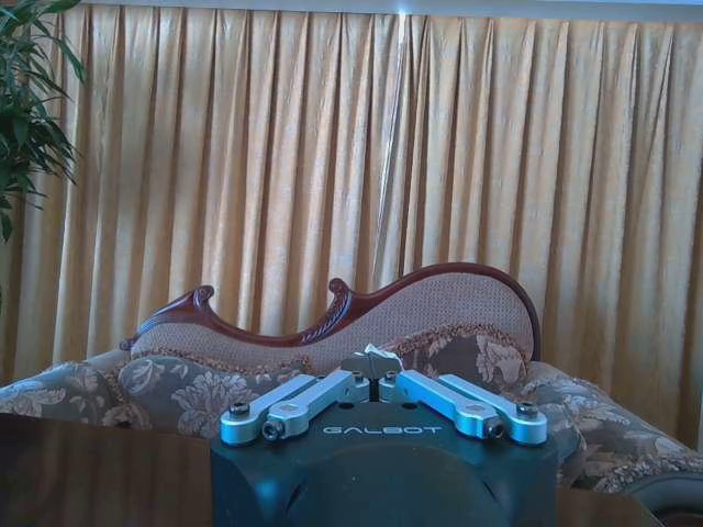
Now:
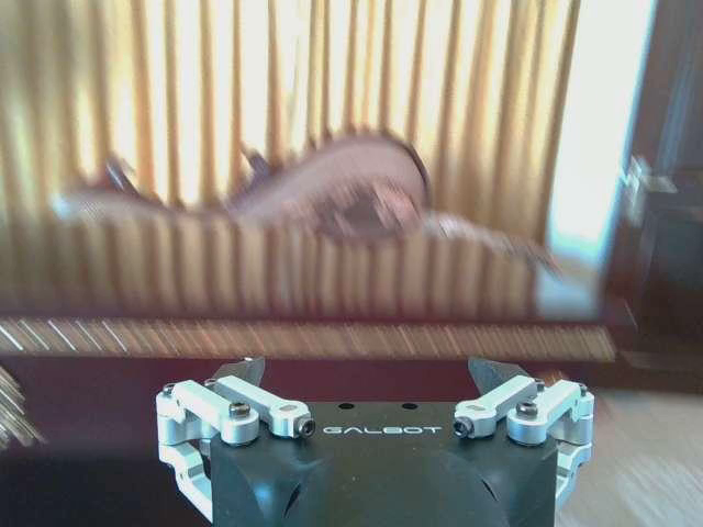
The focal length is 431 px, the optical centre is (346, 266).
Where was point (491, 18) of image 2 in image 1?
[607, 140]
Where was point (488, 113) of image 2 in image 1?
[607, 241]
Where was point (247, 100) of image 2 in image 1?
[337, 223]
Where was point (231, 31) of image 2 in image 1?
[326, 158]
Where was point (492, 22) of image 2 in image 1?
[609, 144]
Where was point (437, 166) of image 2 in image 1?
[545, 298]
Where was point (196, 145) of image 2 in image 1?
[281, 266]
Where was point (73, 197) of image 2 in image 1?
[151, 320]
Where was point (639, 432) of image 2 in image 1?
out of view
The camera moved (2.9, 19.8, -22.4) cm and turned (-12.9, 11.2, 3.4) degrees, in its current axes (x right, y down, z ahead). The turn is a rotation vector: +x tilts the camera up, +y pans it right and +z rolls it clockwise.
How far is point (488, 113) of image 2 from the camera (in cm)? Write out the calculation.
Same point in image 1: (607, 241)
Lens distortion: small
With the camera's turn undone = (607, 241) rotated by (12.9, -11.2, -3.4) degrees = (506, 135)
Shift in y = 135 − 113 = 22 px
Pixels from centre = 135 − 266 = -131 px
Depth = (focal length × move down − pixels from centre × move ahead) / shift = (431 × 19.8 − (-131) × (-22.4)) / 22 = (8533.8 − 2934.4) / 22 = 5599.4 / 22 = 254.5 cm
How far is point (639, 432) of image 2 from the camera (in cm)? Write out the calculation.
Same point in image 1: out of view, so can't triangulate
Depth ≈ 154.0 cm
